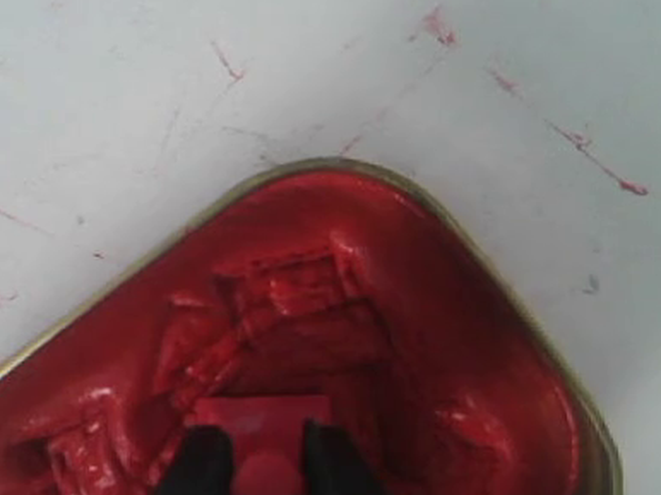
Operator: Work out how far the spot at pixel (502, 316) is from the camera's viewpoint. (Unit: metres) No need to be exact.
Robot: 0.15 m
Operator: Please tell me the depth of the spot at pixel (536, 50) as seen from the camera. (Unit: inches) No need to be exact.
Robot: 7 in
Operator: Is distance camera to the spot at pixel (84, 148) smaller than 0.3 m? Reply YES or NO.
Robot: YES
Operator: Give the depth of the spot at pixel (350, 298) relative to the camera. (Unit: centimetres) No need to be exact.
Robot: 14 cm
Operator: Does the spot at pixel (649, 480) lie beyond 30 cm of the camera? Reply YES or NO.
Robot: NO
